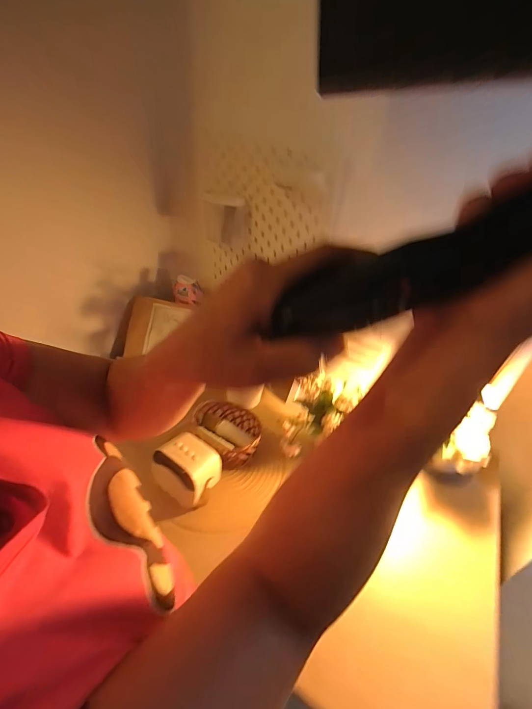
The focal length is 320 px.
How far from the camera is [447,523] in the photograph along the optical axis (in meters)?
0.59

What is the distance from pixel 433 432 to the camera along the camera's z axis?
0.19 m

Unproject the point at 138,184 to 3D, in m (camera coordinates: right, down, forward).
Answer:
(-0.307, -0.412, 0.764)

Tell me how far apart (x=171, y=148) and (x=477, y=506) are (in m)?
1.00

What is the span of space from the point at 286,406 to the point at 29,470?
25.27 inches

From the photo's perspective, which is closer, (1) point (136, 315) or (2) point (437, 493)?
(2) point (437, 493)

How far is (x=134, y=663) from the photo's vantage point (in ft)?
0.53

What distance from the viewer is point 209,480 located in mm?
565

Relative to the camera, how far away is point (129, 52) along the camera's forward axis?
21.62 inches

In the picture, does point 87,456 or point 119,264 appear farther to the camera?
point 119,264

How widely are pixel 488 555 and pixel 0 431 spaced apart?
0.71 meters

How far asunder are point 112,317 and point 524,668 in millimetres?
1371

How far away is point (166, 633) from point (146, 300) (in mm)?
832

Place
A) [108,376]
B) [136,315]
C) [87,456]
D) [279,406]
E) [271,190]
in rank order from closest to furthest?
1. [87,456]
2. [108,376]
3. [271,190]
4. [279,406]
5. [136,315]

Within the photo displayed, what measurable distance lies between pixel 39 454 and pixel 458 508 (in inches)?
27.29

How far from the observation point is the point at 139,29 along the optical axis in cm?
51.3

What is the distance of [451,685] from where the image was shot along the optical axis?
1.396ft

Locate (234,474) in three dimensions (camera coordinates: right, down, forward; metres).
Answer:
(-0.064, 0.242, 0.636)

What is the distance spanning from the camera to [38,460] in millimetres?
217

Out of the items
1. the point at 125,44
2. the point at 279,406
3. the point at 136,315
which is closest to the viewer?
the point at 125,44

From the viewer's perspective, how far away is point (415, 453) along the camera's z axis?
7.70 inches

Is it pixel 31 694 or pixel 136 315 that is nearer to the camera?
pixel 31 694

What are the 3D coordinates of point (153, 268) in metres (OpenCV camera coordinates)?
(-0.337, -0.258, 0.948)
